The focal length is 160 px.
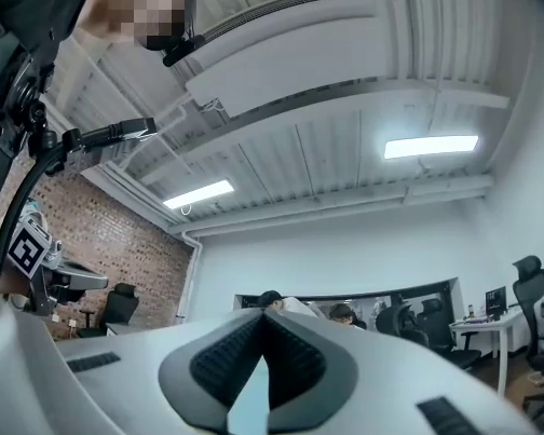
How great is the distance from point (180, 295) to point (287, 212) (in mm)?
2498

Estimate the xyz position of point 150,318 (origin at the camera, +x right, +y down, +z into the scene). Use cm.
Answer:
(-193.7, 162.5, 194.4)

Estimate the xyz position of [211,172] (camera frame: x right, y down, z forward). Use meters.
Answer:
(-0.867, -0.654, 2.188)

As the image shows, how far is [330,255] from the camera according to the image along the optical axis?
2255 mm

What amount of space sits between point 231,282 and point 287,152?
2141 millimetres

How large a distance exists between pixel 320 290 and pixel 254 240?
4.479ft

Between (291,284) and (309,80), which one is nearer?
(309,80)

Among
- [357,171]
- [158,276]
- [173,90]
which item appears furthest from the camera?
[158,276]

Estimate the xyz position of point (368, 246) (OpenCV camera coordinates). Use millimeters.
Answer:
(1380, 407, 2115)

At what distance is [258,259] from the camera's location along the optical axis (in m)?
2.589

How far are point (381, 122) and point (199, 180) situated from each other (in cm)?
244.3

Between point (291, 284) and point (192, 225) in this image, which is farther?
point (192, 225)

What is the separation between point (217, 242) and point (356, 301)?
2.575 metres

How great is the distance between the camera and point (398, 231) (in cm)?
203.7

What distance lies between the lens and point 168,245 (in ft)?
8.657

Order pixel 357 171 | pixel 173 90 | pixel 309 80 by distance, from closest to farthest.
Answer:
pixel 309 80, pixel 173 90, pixel 357 171

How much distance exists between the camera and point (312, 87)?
104.2cm

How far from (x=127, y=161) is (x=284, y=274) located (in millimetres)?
2653

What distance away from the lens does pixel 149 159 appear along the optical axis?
188.0 centimetres

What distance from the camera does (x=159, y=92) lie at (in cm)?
118.3

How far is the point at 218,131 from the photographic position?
153.7 cm

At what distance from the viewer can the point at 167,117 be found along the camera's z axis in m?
1.414

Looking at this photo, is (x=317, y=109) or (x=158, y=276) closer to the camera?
(x=317, y=109)
